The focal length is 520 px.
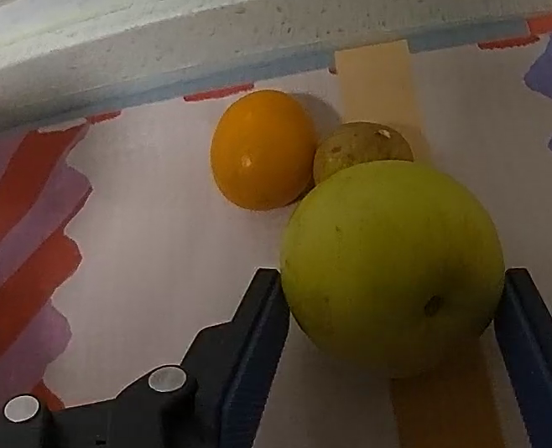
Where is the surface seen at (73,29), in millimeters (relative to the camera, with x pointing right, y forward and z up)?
(-78, 172, 67)

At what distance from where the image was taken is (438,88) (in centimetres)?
16.0

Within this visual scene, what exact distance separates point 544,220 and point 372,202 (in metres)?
0.07

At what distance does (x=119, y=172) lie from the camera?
183 mm

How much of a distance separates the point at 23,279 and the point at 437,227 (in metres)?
0.15

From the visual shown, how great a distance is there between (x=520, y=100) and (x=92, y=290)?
156 mm

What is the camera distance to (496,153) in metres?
0.15

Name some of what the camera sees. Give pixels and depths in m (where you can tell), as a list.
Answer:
- smaller speckled brown fruit [361,149]
- large yellow-green round fruit [390,279]: 0.093 m

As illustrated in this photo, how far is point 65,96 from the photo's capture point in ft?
0.62

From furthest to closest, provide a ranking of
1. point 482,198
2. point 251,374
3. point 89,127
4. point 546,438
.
point 89,127 > point 482,198 > point 251,374 > point 546,438

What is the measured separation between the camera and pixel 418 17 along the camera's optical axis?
0.16m

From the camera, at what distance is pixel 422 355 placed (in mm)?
101

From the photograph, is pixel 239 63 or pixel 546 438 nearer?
pixel 546 438

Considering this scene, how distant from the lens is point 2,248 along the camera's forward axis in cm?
18.5

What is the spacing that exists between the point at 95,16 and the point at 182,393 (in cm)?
14.4

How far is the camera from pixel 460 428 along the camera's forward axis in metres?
0.12

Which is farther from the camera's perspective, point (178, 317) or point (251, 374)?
point (178, 317)

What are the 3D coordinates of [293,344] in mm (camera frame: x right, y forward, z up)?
(4, 139, -33)
